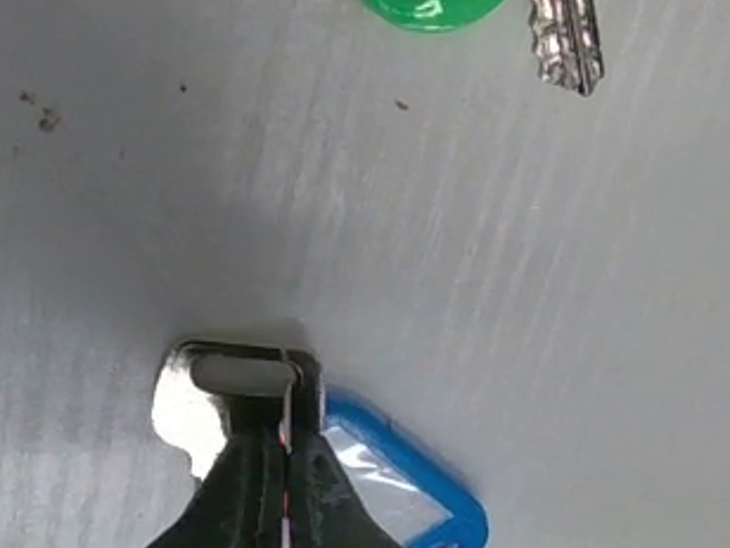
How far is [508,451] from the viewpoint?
0.562 feet

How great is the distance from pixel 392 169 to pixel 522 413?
0.174 feet

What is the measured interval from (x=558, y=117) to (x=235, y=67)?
0.045 m

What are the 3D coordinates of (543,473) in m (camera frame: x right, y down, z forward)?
(0.030, 0.034, 0.177)

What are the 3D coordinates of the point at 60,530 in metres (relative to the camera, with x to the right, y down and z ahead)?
(-0.045, 0.038, 0.148)

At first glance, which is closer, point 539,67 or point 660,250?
point 539,67

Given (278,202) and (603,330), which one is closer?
(278,202)

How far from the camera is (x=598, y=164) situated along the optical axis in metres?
0.146

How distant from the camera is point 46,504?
145 millimetres

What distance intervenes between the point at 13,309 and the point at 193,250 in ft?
0.078

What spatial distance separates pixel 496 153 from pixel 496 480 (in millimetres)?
61

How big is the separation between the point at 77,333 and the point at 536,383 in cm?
7.3

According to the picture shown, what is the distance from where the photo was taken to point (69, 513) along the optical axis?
5.78 inches

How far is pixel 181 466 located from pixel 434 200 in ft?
0.175

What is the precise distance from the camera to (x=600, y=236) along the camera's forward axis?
0.502 ft

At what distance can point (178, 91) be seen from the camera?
0.120 m

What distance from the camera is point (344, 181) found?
0.134 metres

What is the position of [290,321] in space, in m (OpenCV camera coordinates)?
(-0.011, 0.007, 0.143)

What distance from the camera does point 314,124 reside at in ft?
0.420

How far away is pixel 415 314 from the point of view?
0.150 m

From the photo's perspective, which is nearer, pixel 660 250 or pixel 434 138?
pixel 434 138
